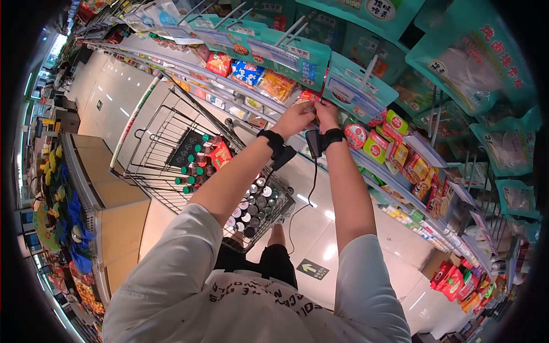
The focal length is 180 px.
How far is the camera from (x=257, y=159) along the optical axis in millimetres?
341

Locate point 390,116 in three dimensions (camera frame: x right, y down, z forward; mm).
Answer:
(347, -171, 451)

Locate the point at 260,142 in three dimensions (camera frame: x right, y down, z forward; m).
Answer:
(-0.037, -0.059, 0.356)

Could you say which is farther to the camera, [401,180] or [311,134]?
[401,180]

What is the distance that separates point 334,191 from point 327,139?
13.0 centimetres

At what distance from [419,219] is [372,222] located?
109.3 centimetres

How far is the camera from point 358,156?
533 mm

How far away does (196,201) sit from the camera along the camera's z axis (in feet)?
0.947

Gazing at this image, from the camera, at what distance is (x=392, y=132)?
17.51 inches

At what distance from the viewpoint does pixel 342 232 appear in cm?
32.7

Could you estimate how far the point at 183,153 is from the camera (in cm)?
81.8

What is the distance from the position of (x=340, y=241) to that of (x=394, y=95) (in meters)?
0.289

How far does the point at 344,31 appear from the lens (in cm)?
26.4

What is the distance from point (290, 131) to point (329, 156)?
111 mm

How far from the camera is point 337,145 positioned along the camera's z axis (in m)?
0.393

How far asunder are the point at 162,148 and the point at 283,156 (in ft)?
2.049

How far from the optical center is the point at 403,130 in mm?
455

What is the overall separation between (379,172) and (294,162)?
915 mm

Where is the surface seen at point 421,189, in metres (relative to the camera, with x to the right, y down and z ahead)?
(0.545, 0.070, 0.509)
